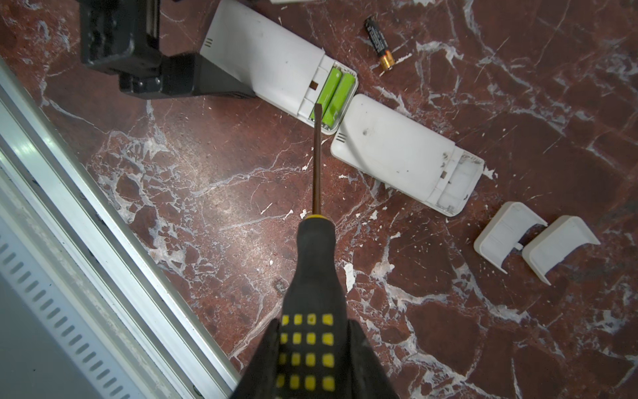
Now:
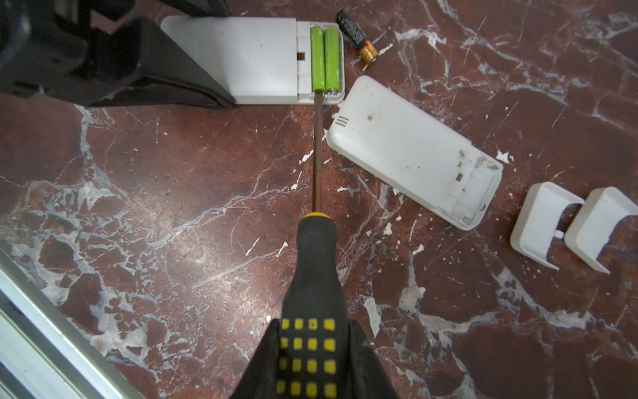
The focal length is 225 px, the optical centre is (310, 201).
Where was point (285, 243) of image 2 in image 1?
[291, 211]
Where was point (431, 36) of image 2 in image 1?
[450, 50]
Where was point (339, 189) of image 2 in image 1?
[340, 176]
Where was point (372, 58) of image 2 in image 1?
[389, 67]
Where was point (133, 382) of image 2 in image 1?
[174, 284]
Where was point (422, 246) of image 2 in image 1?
[399, 234]
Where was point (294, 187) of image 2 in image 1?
[305, 168]
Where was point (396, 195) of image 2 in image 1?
[386, 189]
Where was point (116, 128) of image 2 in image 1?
[173, 98]
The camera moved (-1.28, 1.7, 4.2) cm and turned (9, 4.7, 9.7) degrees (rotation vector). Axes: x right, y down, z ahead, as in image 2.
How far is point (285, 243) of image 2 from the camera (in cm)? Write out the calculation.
Same point in image 1: (291, 211)
Lens distortion: small
Without the rotation = (291, 211) rotated by (-9, -4.7, -9.7) degrees = (277, 252)
Parallax in y = 252 - 243 = 9 px, too small to triangulate
Estimated depth: about 16.8 cm
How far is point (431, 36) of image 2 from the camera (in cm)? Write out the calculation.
Same point in image 1: (450, 50)
Lens distortion: small, but non-square pixels can throw off triangulation
Estimated depth: about 18.2 cm
